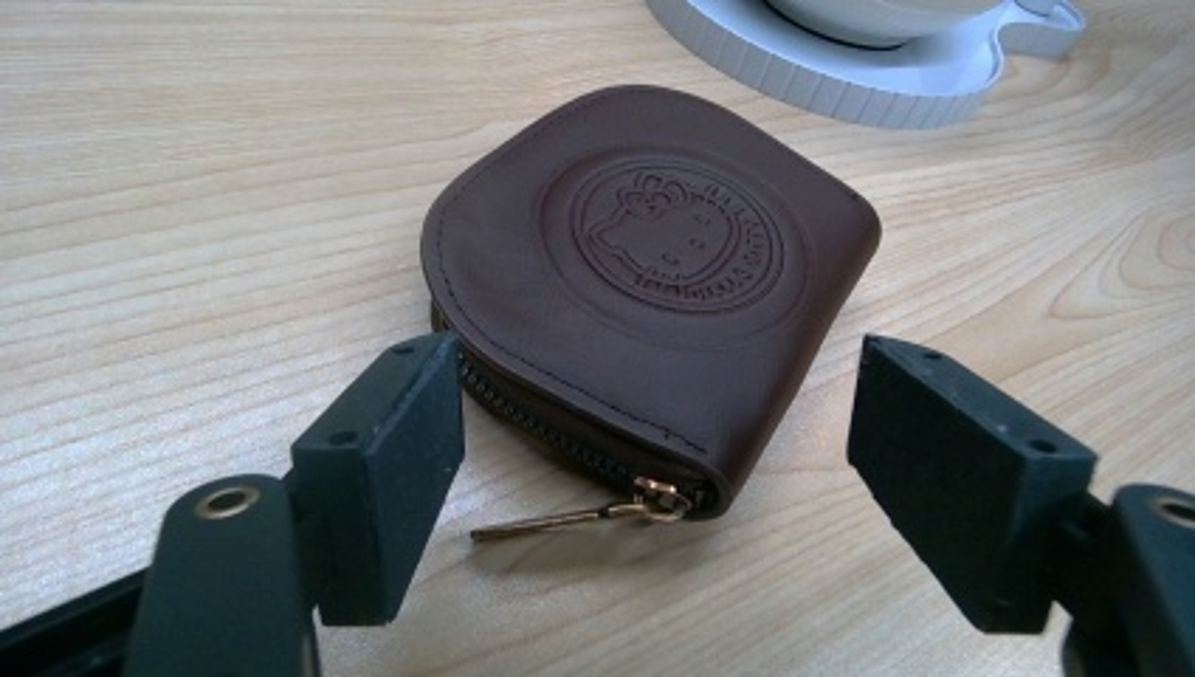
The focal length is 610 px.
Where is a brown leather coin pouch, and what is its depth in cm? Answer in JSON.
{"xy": [649, 249], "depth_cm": 13.5}
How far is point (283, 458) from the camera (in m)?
0.117
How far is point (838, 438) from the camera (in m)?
0.148
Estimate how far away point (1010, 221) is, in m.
0.222
